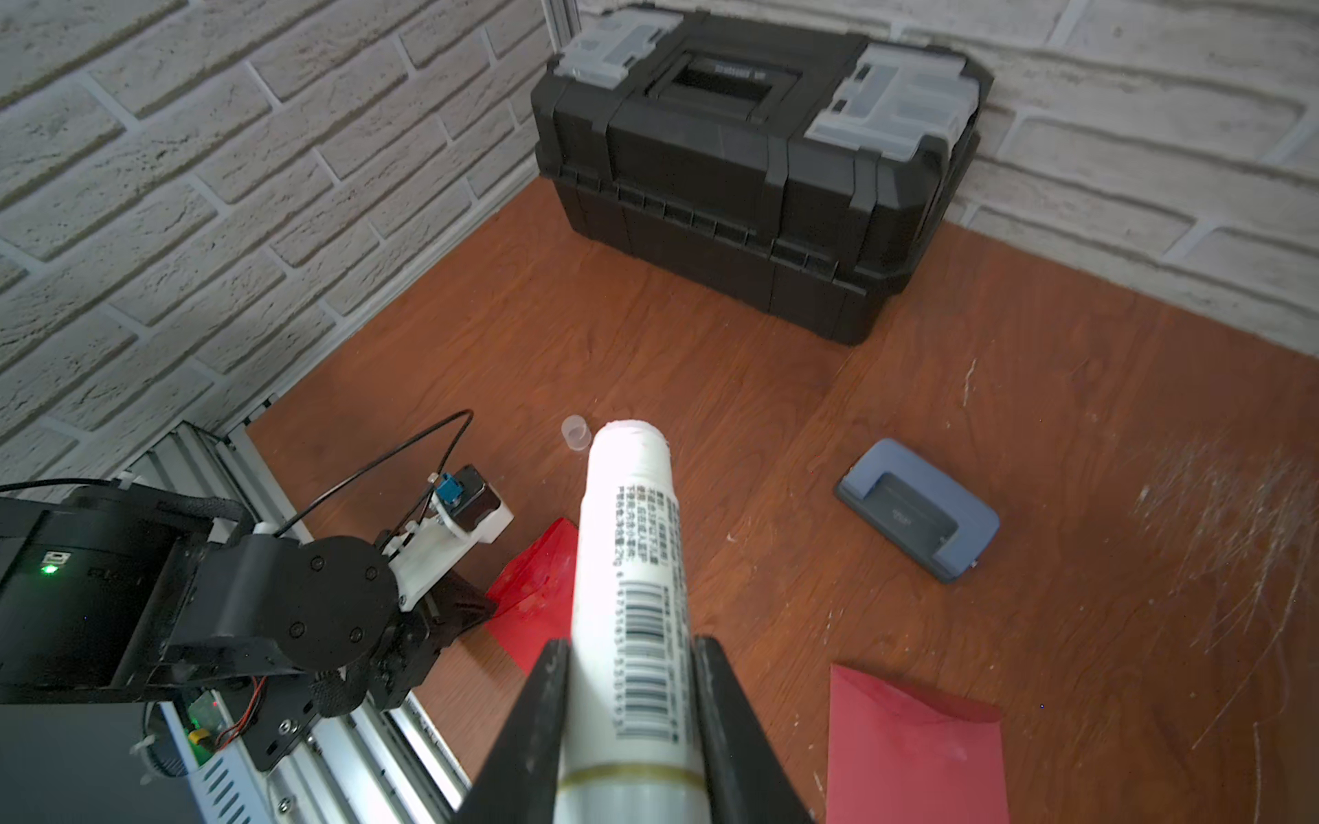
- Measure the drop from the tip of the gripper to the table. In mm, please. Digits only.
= 311
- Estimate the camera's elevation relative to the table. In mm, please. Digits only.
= 418
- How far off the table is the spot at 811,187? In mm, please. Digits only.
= 164
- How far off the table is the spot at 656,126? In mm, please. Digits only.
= 168
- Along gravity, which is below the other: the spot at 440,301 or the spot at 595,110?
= spot at 440,301
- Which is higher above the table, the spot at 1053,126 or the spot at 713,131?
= spot at 713,131
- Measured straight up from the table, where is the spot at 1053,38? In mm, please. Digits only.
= 176
